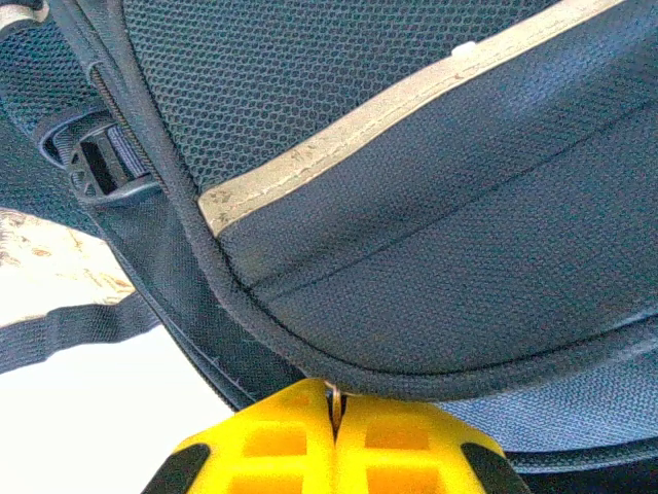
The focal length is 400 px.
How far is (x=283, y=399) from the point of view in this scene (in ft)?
0.261

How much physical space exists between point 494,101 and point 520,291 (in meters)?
0.041

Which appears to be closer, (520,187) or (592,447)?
(520,187)

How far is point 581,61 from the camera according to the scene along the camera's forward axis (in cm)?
8.4

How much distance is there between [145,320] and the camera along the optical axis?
0.649 feet

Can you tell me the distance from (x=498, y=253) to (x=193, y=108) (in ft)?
0.255

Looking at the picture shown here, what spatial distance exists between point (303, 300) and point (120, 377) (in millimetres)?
161

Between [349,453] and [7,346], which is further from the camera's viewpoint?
[7,346]

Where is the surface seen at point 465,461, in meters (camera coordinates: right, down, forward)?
(0.020, 0.031, 0.058)

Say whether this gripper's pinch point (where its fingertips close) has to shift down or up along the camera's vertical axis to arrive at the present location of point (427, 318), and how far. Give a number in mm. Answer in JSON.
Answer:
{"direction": "up", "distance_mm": 21}

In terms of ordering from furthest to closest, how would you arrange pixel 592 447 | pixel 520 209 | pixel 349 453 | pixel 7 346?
1. pixel 7 346
2. pixel 592 447
3. pixel 520 209
4. pixel 349 453

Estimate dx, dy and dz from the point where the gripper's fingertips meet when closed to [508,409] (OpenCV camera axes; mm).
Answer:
(47, 8, 15)

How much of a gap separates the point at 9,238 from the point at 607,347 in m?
0.273

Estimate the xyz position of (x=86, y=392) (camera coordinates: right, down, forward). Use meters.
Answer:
(-0.125, 0.074, 0.204)

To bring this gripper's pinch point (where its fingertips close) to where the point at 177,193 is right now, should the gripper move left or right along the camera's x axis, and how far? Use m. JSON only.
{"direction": "left", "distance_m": 0.036}

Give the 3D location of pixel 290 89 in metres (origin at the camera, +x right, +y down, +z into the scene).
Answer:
(-0.009, -0.037, 0.094)

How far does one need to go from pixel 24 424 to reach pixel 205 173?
210 millimetres

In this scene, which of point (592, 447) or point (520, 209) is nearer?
point (520, 209)

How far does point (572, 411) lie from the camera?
0.349 feet

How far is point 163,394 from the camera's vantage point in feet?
0.635

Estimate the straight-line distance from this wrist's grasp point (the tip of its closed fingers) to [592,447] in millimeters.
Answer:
76

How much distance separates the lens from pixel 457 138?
85mm

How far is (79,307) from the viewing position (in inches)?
8.16

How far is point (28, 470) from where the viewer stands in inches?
8.22

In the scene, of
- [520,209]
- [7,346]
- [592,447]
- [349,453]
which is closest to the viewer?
[349,453]

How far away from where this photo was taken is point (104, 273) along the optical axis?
0.673 feet
